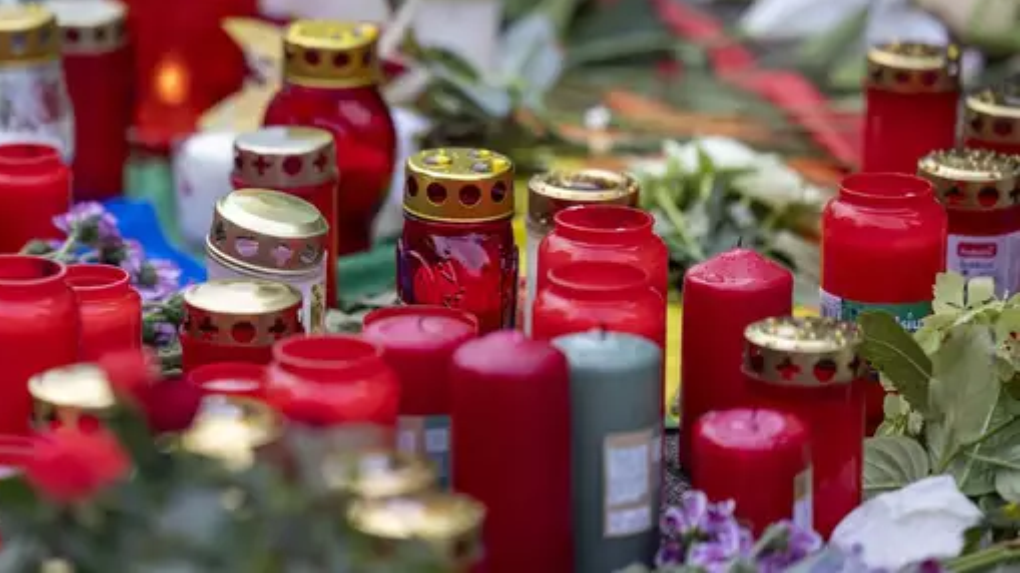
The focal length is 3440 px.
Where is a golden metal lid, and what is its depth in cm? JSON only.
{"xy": [425, 523], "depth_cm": 150.3}
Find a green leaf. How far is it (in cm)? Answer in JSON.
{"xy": [896, 357], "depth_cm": 179.8}
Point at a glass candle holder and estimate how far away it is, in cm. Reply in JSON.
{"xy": [341, 113], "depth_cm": 211.8}
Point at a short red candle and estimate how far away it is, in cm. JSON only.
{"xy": [722, 329], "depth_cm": 180.6}
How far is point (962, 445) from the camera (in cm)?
176.9
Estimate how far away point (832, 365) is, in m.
1.697
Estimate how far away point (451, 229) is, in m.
1.874
